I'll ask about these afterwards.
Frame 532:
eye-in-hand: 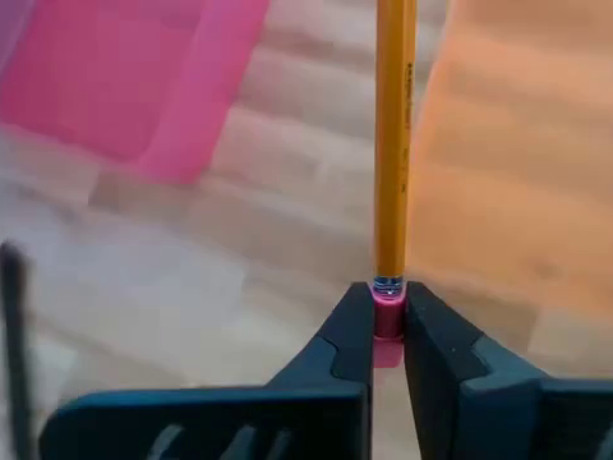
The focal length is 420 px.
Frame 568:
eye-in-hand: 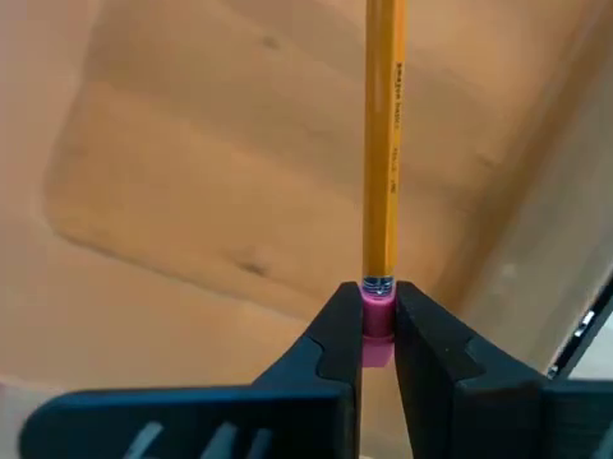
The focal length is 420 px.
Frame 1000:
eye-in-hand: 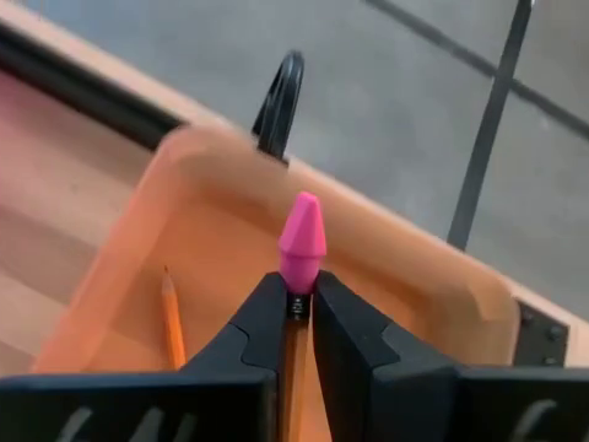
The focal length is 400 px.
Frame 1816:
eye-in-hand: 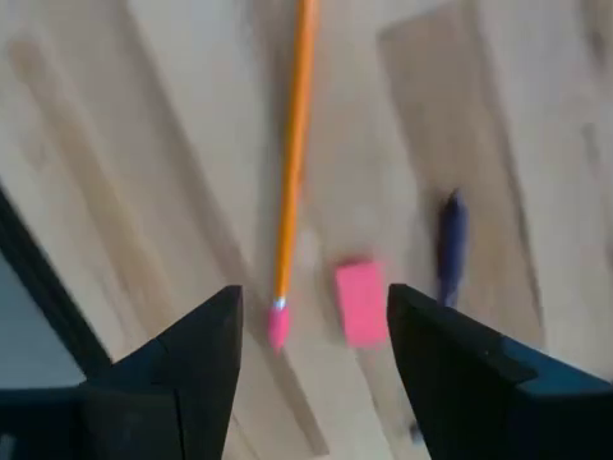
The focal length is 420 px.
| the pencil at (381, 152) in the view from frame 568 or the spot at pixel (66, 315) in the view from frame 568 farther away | The spot at pixel (66, 315) in the view from frame 568 |
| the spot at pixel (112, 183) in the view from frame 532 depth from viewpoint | 29 centimetres |
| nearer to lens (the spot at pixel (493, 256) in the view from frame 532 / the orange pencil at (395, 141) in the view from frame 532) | The orange pencil at (395, 141) in the view from frame 532 |
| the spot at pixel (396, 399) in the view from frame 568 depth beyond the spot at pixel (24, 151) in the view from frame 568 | 5 centimetres |
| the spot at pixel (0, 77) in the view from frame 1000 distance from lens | 22 centimetres |
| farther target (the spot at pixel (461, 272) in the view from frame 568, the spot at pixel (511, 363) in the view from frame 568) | The spot at pixel (461, 272) in the view from frame 568 |
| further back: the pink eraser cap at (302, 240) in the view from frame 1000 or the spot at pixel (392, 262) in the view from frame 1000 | The spot at pixel (392, 262) in the view from frame 1000 |
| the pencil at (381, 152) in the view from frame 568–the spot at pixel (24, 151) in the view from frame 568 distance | 14 centimetres |
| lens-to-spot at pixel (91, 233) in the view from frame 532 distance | 29 centimetres |
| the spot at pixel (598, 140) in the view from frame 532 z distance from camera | 23 centimetres |
